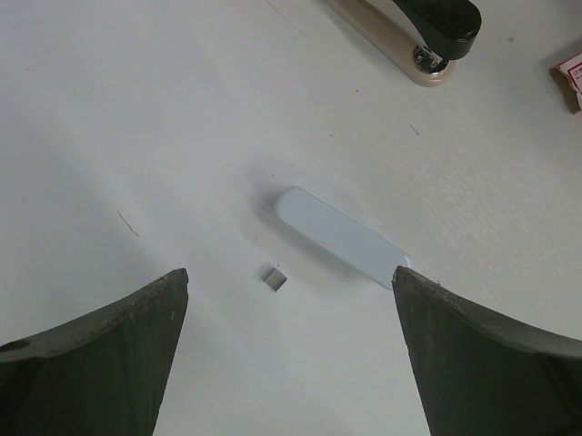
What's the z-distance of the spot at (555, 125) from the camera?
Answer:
approximately 27.3 cm
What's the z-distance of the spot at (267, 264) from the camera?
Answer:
approximately 28.2 cm
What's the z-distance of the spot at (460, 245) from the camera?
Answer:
approximately 28.0 cm
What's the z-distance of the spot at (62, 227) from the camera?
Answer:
approximately 28.1 cm
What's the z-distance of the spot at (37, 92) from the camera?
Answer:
approximately 27.5 cm
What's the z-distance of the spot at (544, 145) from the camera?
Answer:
approximately 27.4 cm
